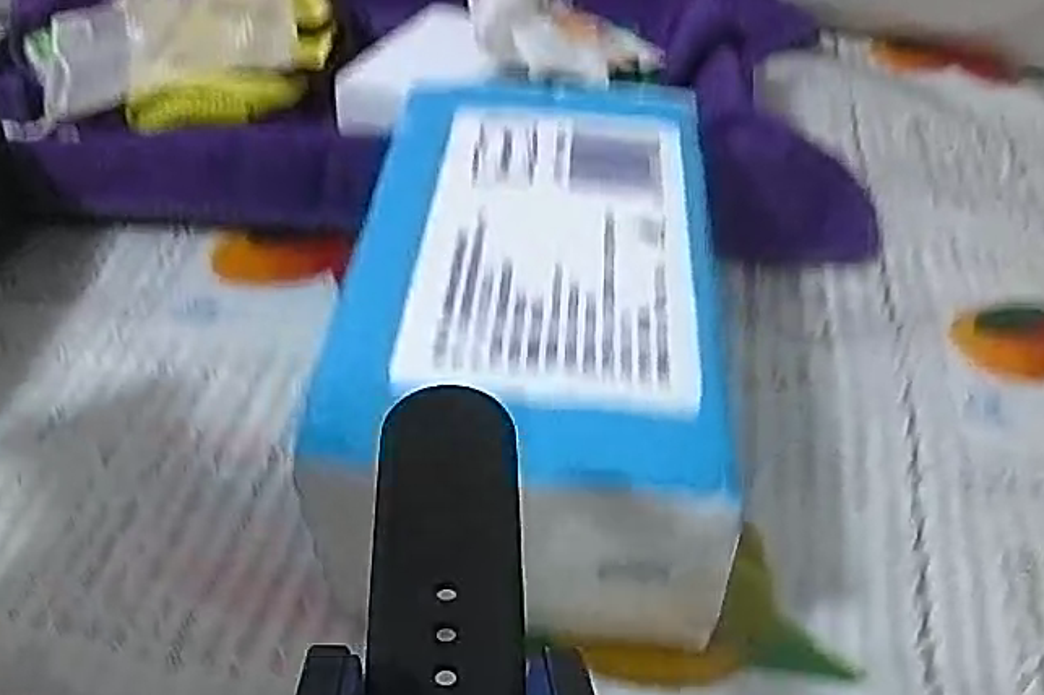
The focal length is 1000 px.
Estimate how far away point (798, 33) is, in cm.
43.6
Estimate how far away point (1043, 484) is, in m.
0.25
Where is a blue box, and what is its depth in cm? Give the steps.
Location: (536, 246)
Edges: (327, 336), (727, 372)
Size in pixels = sqrt((727 - 327)^2 + (372 - 336)^2) = 402 px
Actual size: about 8.6 cm
Distance from the camera = focal length * actual size / size in pixels = 1000 * 8.6 / 402 = 21.4 cm
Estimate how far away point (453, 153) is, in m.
0.26
